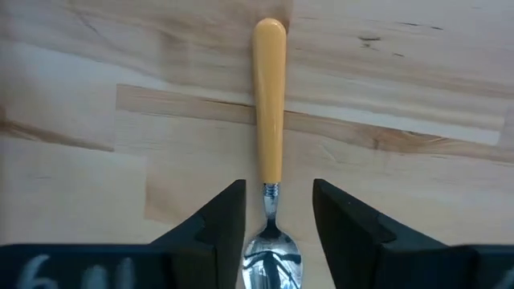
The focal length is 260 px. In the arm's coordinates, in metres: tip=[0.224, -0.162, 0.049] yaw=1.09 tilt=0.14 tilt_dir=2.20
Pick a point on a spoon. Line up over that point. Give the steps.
Spoon: pixel (271, 152)
Spot straight below the gripper: (269, 155)
Offset right in the picture ≈ 0.002 m
Offset up in the picture ≈ 0.001 m
Picture right, in the arm's axes = (cos(yaw), sin(yaw)) = (cos(1.09), sin(1.09)) = (0.462, 0.887)
Picture up, in the arm's axes = (-sin(yaw), cos(yaw)) = (-0.887, 0.462)
Move = offset right · picture right + offset up · picture up = 0.002 · (0.462, 0.887) + 0.001 · (-0.887, 0.462) = (0.000, 0.002) m
Goal = tip + move = (0.224, -0.162) + (0.000, 0.002) = (0.224, -0.160) m
Distance to move = √(0.000² + 0.002²) = 0.002 m
Lined up to begin with (within 0.02 m)? 0.002 < 0.02, so yes
